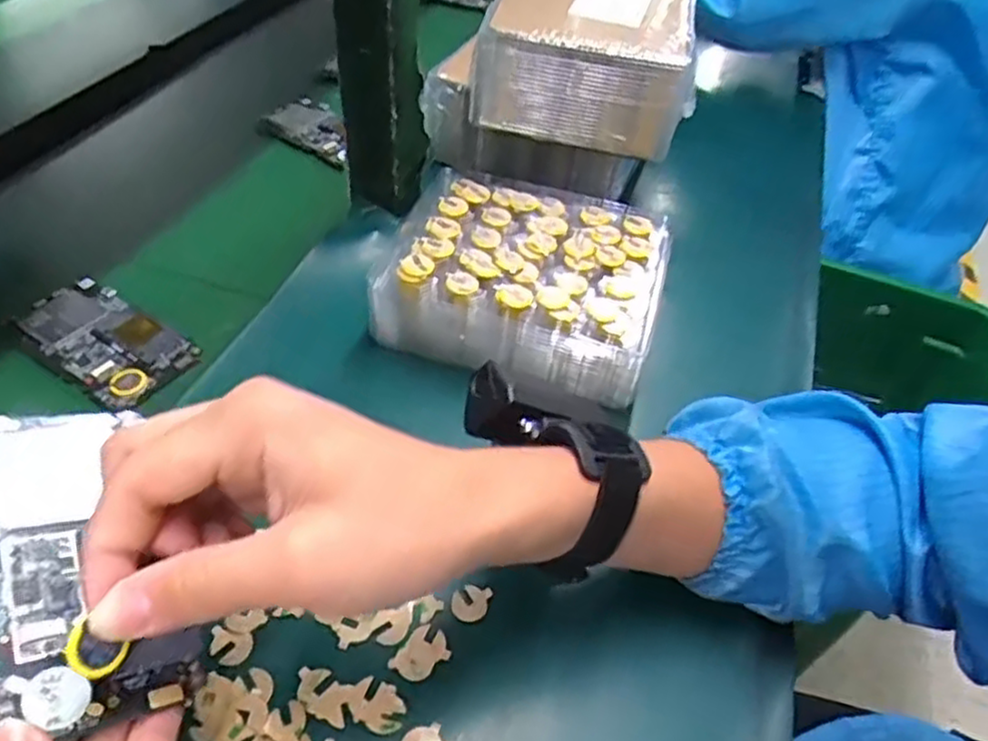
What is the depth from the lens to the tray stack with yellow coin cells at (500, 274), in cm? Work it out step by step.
Opposite edges: (371, 272), (649, 348)
True size across the line of sight ≈ 19.3 cm
Size in pixels = sqrt((649 - 371)^2 + (348 - 272)^2) = 288 px
Focal length ≈ 720 px
Depth = focal length * true size / size in pixels = 720 * 19.3 / 288 = 48.2 cm
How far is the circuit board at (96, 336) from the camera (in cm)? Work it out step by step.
Opposite edges: (41, 299), (164, 387)
True size across the line of sight ≈ 9.7 cm
Size in pixels = sqrt((164 - 41)^2 + (387 - 299)^2) = 151 px
Depth = focal length * true size / size in pixels = 720 * 9.7 / 151 = 46.3 cm
